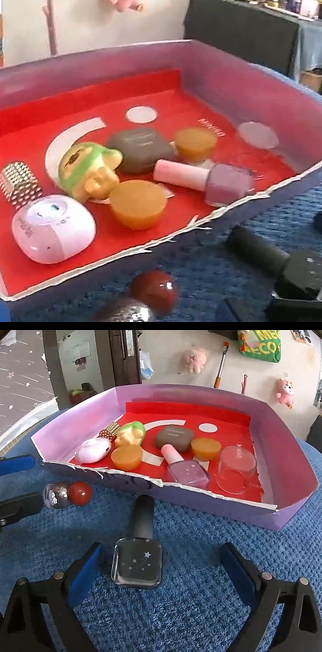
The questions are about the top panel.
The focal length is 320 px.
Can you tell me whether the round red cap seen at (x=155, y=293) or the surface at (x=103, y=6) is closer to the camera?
the round red cap seen at (x=155, y=293)

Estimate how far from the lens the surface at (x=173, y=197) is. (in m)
0.23m

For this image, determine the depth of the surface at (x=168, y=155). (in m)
0.25m

